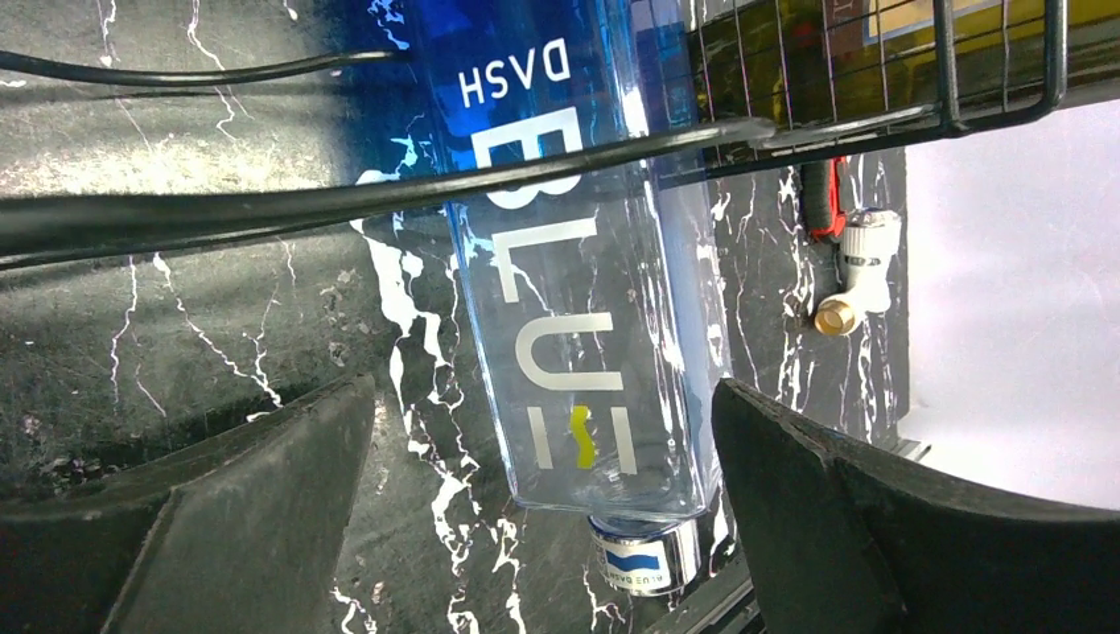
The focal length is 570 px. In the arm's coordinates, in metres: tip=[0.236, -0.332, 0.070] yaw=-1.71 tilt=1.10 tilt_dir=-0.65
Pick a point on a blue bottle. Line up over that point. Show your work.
Blue bottle: pixel (558, 75)
Going straight down, the gripper lands at: (528, 389)
Error right in the image: about -0.012 m, after correcting for the viewing angle (in raw pixels, the point is right of the landing spot)
Error up in the image: about 0.073 m
Image right, in the arm's axes = (cos(yaw), sin(yaw)) = (cos(-1.71), sin(-1.71)) = (-0.139, -0.990)
Image up, in the arm's axes = (-sin(yaw), cos(yaw)) = (0.990, -0.139)
Move = error right * image right + error up * image up = -0.012 * (-0.139, -0.990) + 0.073 * (0.990, -0.139) = (0.074, 0.002) m
Target = tip + move = (0.236, -0.332) + (0.074, 0.002) = (0.310, -0.330) m
Length of the move = sqrt(0.074^2 + 0.002^2) = 0.074 m
Lined up to begin with (within 0.02 m)? 0.074 >= 0.02, so no
